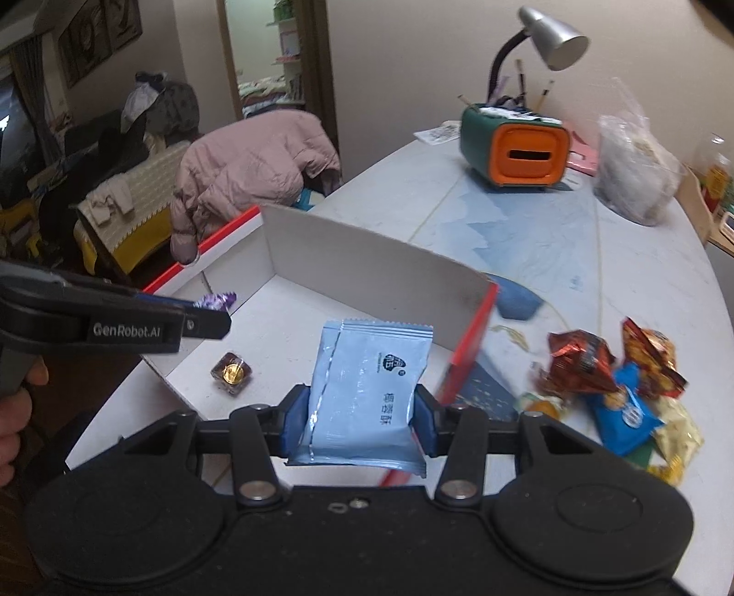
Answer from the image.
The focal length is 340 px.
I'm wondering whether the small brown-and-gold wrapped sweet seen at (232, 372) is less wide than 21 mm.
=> No.
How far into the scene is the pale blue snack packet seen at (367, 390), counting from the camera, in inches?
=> Approx. 5.5 in.
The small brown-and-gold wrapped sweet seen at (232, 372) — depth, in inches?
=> Approx. 12.3 in.
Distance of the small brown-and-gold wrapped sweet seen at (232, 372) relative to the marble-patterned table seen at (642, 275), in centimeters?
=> Approx. 60.1 cm.
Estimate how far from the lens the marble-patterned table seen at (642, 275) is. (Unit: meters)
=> Approx. 0.411 m.
